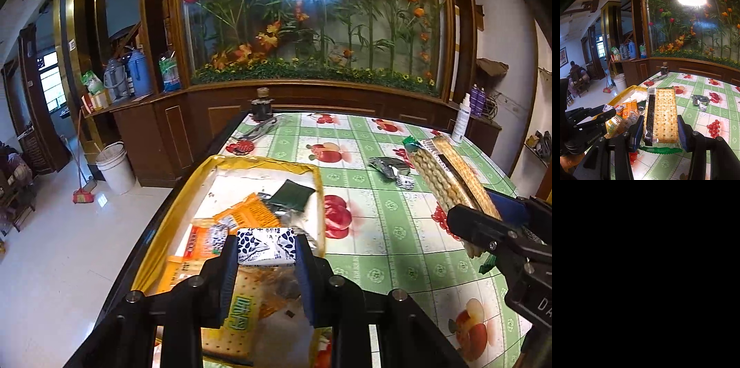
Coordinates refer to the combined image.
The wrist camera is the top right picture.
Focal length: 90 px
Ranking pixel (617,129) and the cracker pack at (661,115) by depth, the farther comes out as pixel (617,129).
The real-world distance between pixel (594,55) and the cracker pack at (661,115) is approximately 392cm.
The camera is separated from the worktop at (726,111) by 25cm.
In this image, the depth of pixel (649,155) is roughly 19cm.
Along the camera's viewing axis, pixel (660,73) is 67cm out.
